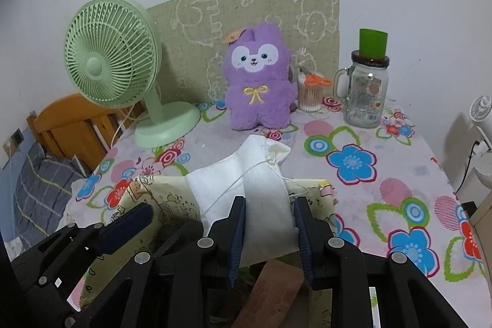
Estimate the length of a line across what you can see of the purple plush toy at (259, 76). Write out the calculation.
Actual size ≈ 12.0 cm
Opposite edges: (226, 79), (288, 74)
Apparent size = √((288 - 226)² + (79 - 74)²) = 62 px
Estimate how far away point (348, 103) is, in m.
0.37
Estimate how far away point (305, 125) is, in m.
0.40
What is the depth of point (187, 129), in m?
0.42
